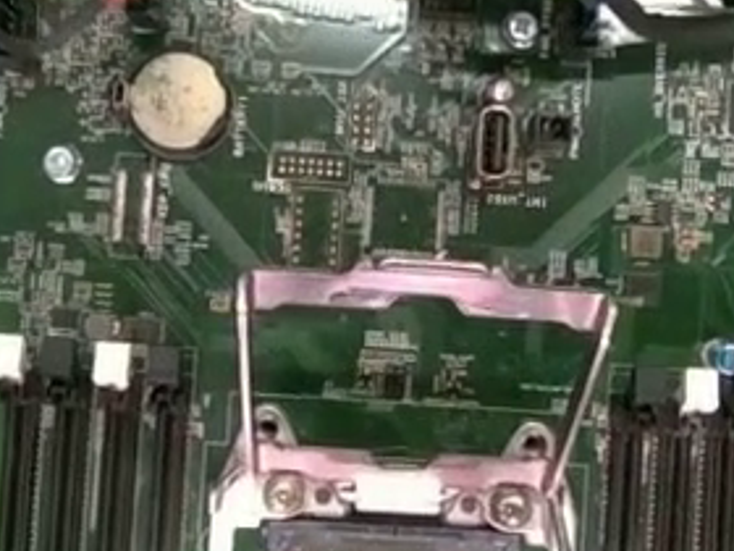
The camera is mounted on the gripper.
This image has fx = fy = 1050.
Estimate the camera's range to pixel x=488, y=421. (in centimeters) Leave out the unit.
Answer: 21.8
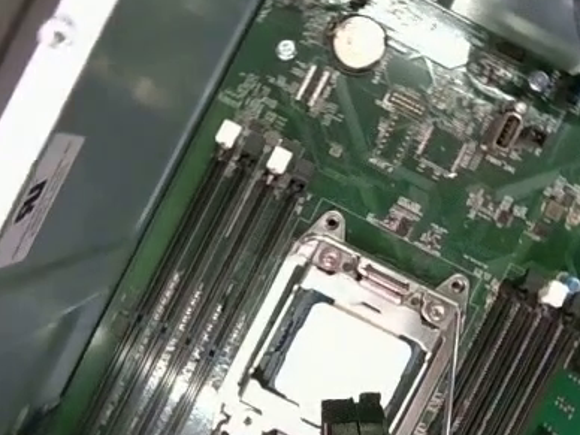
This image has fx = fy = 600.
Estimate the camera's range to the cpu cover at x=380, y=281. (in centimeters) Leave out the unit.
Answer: 22.7
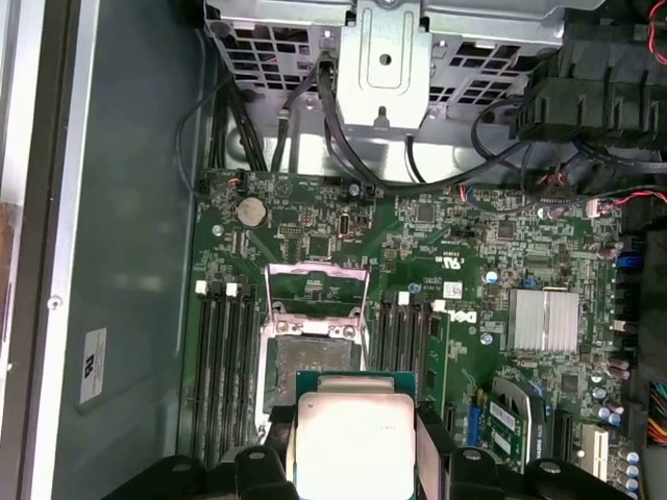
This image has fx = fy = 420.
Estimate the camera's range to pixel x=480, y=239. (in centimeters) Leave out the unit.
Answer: 29.4
